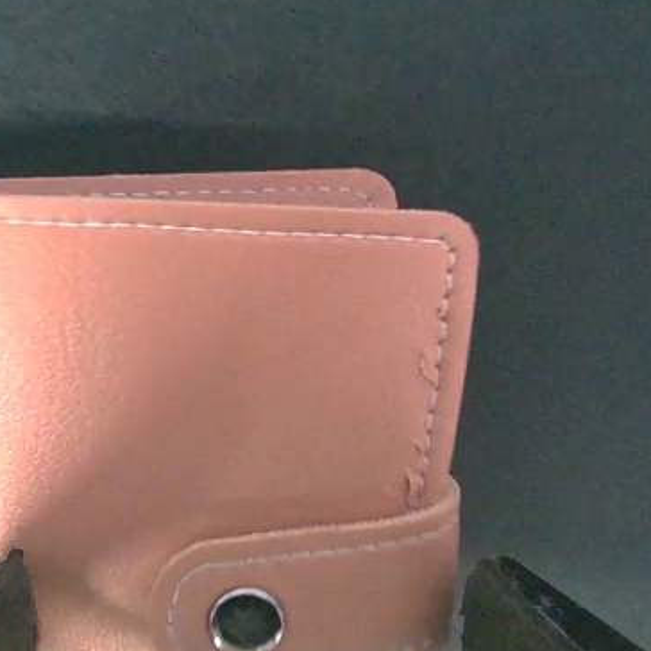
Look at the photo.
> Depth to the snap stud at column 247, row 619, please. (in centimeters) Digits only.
8.9
